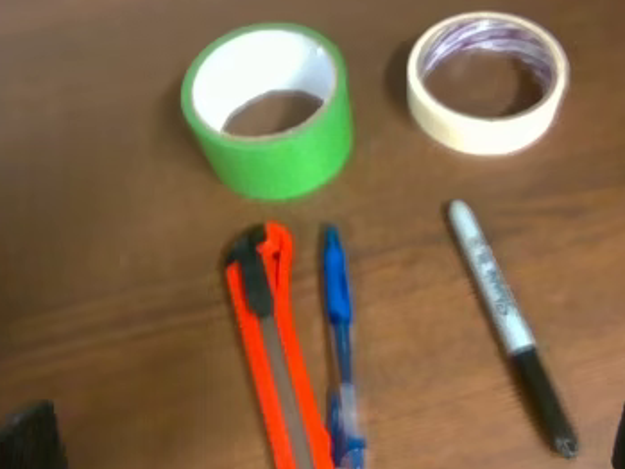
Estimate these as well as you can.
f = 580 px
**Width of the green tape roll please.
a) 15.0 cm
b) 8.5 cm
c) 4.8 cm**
b)

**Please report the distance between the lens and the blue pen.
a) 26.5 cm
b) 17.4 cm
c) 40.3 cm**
a)

